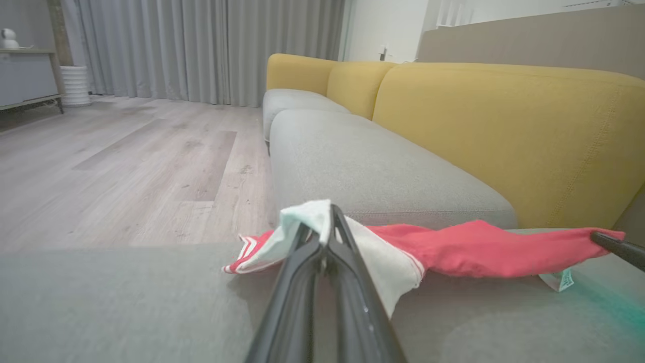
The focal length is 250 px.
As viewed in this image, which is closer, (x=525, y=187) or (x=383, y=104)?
(x=525, y=187)

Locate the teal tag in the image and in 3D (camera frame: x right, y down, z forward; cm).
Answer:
(556,279), at (27.9, 10.5, 28.0)

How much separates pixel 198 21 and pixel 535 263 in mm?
3688

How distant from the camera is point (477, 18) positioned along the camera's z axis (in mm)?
1468

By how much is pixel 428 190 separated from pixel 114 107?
3.111 metres

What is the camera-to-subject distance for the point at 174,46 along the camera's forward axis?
287.5 centimetres

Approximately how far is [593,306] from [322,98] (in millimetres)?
1982

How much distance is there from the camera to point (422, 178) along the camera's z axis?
1.972 feet

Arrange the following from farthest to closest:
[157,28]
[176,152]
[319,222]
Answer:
1. [157,28]
2. [176,152]
3. [319,222]

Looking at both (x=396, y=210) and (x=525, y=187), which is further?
(x=525, y=187)

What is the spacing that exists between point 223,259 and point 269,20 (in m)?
3.500

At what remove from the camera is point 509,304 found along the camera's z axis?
0.795 feet

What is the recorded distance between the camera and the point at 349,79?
1.922 meters

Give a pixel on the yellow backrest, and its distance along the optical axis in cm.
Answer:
(504, 131), 69.8 cm

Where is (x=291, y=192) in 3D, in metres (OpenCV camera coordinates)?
(-0.075, 0.002, 0.602)

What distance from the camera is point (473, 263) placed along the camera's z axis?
0.225 meters

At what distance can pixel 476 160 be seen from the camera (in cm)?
78.8

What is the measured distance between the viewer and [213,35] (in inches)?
114.41

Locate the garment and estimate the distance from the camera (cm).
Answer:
(478,250), 23.8 cm

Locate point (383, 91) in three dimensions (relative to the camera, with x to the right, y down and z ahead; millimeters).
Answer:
(355, -581, 1416)
